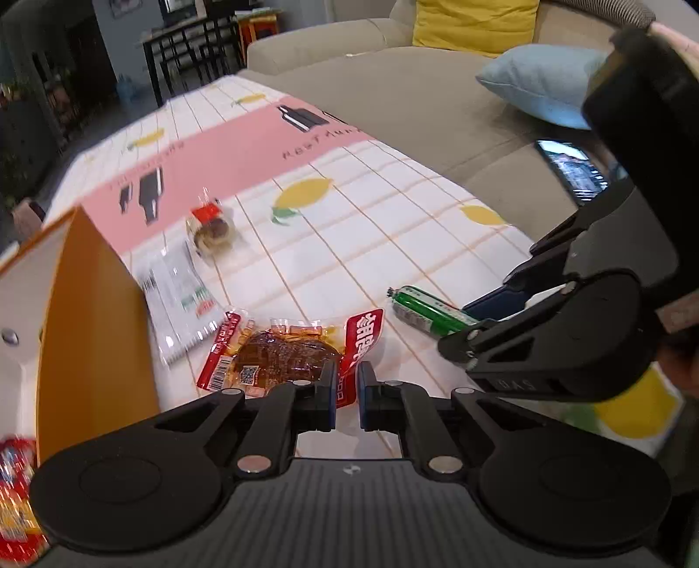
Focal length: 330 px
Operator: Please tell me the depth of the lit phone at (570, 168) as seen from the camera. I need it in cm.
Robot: 32.1
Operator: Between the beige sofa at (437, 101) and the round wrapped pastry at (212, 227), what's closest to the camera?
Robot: round wrapped pastry
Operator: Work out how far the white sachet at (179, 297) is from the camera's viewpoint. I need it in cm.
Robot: 24.9
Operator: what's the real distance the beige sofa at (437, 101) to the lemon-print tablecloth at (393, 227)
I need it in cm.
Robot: 35.4
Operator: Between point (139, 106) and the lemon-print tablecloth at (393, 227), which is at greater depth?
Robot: point (139, 106)
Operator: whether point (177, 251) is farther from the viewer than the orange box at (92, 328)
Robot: Yep.
